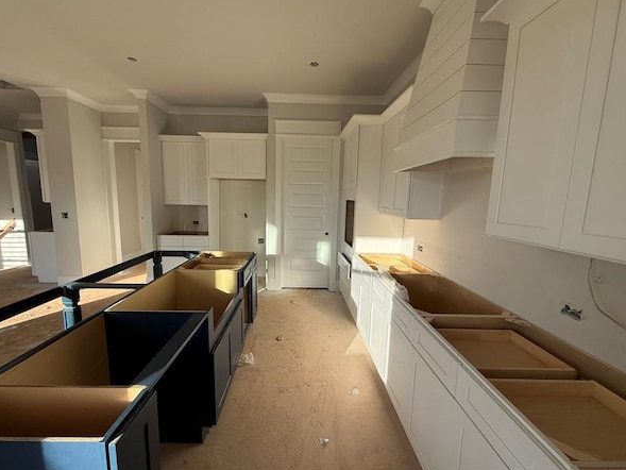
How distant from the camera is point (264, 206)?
15.8 feet

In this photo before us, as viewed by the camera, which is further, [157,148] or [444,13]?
[157,148]

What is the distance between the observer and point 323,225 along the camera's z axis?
4.12 metres

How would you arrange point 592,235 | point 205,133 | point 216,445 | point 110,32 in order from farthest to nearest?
1. point 205,133
2. point 110,32
3. point 216,445
4. point 592,235

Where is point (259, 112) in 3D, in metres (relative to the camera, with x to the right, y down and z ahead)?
(-0.93, -2.11, 4.57)

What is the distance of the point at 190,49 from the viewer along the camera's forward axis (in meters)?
2.73

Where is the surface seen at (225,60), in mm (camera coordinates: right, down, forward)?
(-985, -1958, 2953)

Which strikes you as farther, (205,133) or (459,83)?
(205,133)

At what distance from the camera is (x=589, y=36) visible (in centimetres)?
91

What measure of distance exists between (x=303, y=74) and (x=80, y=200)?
13.0 feet

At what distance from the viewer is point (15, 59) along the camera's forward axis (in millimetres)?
2910

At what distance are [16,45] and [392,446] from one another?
494 cm

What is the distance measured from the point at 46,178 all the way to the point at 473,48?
6.13 metres

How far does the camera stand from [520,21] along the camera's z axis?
3.88ft

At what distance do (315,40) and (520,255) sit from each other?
252 centimetres

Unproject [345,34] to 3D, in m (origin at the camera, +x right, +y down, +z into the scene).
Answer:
(0.30, -1.85, 2.48)

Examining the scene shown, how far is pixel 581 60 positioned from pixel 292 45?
243cm

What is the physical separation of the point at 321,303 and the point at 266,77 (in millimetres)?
3096

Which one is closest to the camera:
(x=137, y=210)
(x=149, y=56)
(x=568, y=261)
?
(x=568, y=261)

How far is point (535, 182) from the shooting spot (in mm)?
1096

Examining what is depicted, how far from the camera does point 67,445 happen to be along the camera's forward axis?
69cm

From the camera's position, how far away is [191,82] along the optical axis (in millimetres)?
3549

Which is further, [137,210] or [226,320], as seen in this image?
[137,210]
